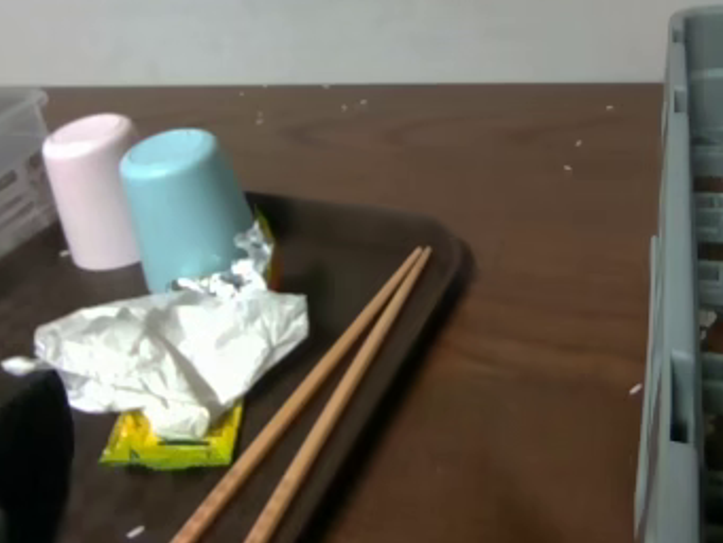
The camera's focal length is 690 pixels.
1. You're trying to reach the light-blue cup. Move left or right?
Left.
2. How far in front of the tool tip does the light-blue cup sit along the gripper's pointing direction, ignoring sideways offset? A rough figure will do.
266 mm.
